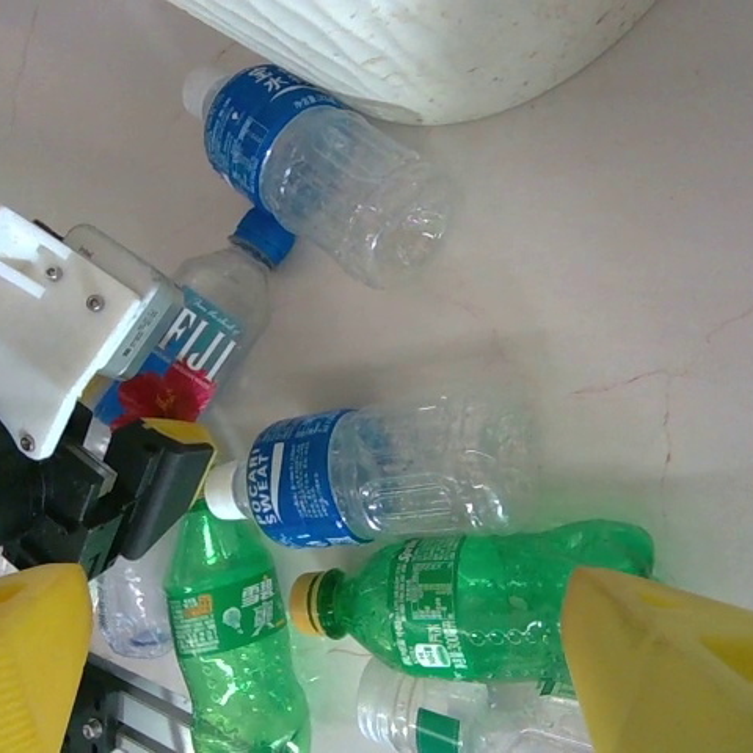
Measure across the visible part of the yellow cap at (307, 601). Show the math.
Real span ≈ 2.8 cm
Opposite edges: (307, 573), (307, 634)
Span in pixels = 634 - 573 = 61 px
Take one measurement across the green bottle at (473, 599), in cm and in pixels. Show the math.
Real span ≈ 5.4 cm
Opposite edges: (467, 537), (482, 680)
Span in pixels = sqrt((482 - 467)^2 + (680 - 537)^2) = 144 px
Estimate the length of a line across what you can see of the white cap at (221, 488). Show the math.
Real span ≈ 2.7 cm
Opposite edges: (218, 466), (227, 519)
Span in pixels = sqrt((227 - 218)^2 + (519 - 466)^2) = 54 px
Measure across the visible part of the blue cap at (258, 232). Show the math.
Real span ≈ 2.9 cm
Opposite edges: (242, 221), (287, 252)
Span in pixels = sqrt((287 - 242)^2 + (252 - 221)^2) = 55 px
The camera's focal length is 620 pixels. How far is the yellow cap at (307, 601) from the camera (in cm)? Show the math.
Depth = focal length * real span / span in pixels = 620 * 2.8 / 61 = 28.5 cm
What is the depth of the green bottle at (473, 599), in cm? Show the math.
Depth = focal length * real span / span in pixels = 620 * 5.4 / 144 = 23.2 cm
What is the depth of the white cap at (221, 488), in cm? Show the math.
Depth = focal length * real span / span in pixels = 620 * 2.7 / 54 = 31.0 cm
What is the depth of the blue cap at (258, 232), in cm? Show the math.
Depth = focal length * real span / span in pixels = 620 * 2.9 / 55 = 32.7 cm
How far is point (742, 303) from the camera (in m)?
0.236
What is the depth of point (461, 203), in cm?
29.5
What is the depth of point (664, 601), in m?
0.080
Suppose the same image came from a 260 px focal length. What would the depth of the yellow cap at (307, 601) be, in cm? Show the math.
Depth = focal length * real span / span in pixels = 260 * 2.8 / 61 = 11.9 cm
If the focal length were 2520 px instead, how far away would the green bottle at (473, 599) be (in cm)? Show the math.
Depth = focal length * real span / span in pixels = 2520 * 5.4 / 144 = 94.5 cm
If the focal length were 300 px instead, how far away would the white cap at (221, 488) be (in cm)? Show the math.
Depth = focal length * real span / span in pixels = 300 * 2.7 / 54 = 15.0 cm
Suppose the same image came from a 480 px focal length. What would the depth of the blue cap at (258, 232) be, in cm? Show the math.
Depth = focal length * real span / span in pixels = 480 * 2.9 / 55 = 25.3 cm
